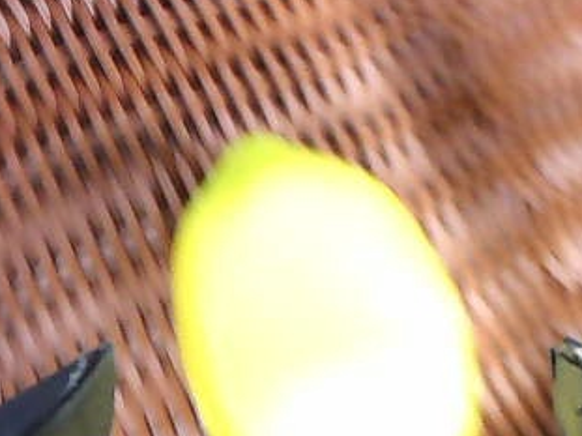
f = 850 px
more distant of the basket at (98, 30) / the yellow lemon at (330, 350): the basket
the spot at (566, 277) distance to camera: 210 mm
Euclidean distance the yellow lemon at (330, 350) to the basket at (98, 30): 106 mm
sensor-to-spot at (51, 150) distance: 209 mm
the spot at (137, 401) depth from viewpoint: 206 mm
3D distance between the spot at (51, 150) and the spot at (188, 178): 33 mm
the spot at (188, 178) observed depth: 211 mm
